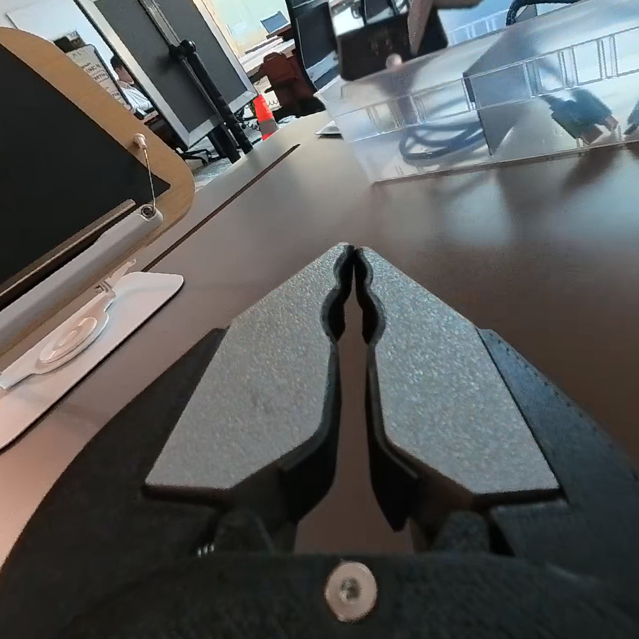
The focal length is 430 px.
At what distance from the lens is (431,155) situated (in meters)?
0.379

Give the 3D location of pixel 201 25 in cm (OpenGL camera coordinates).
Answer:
(-24.7, 62.9, -90.2)

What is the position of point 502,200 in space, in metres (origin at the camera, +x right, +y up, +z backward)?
(0.138, 0.091, -0.310)

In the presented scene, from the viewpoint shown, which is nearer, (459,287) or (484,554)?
(484,554)

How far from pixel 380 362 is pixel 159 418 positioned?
4.1 cm

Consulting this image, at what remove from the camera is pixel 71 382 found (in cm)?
41.1

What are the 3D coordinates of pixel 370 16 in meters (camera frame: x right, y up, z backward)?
(0.421, 2.469, -3.328)

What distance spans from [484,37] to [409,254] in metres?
0.159

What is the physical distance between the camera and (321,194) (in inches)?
19.32

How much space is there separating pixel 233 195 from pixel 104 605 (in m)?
0.644

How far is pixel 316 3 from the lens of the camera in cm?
246.9

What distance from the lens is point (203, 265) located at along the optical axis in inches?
19.29

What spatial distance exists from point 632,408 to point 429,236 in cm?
19.0

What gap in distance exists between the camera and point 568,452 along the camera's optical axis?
0.223 ft

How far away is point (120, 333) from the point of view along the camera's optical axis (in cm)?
44.6

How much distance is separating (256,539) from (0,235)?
0.375 m

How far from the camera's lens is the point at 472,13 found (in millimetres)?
431

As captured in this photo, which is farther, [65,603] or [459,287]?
[459,287]

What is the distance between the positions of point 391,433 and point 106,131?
1.417ft

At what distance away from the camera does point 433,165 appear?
386 millimetres
